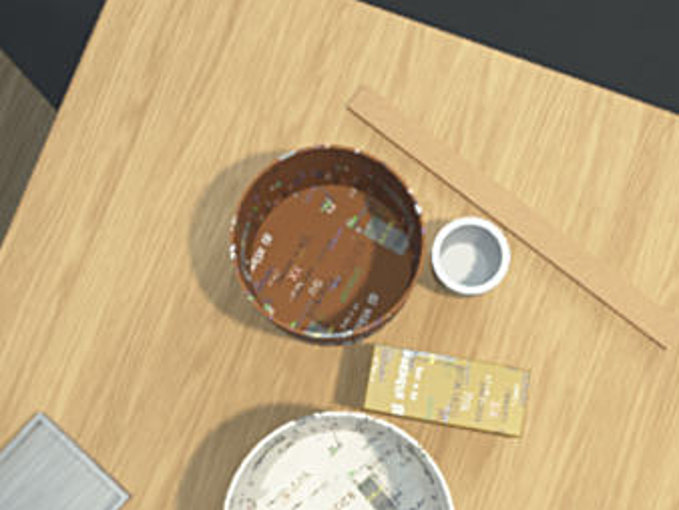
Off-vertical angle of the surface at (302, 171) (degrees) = 1°
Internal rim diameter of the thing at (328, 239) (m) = 0.11 m
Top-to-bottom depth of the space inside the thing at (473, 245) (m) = 0.05 m
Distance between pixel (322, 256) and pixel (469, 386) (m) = 0.13 m
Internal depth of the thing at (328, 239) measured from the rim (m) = 0.08 m
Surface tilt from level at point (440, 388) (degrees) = 0°
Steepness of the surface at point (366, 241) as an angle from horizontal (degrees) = 0°
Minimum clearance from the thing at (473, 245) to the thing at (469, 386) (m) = 0.04 m
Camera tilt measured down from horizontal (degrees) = 80°
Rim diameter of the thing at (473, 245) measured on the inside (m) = 0.04 m
